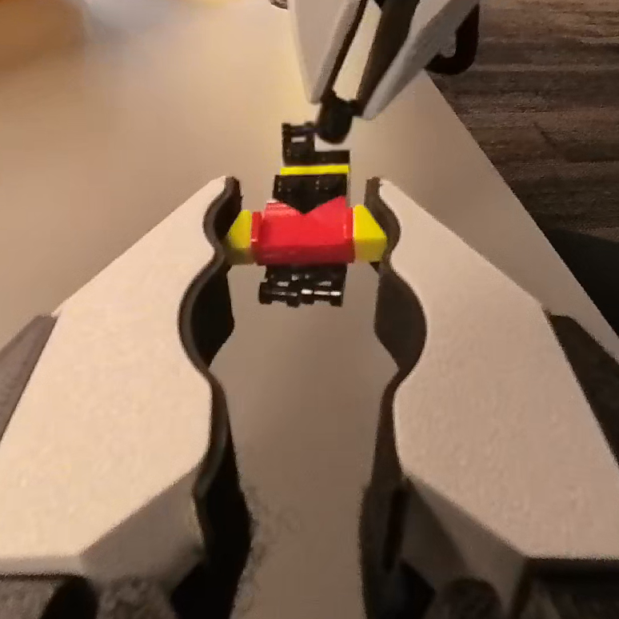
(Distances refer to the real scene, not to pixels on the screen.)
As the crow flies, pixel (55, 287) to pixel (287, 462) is 108 millimetres.
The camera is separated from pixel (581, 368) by 87 millimetres.
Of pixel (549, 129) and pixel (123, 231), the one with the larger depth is pixel (549, 129).
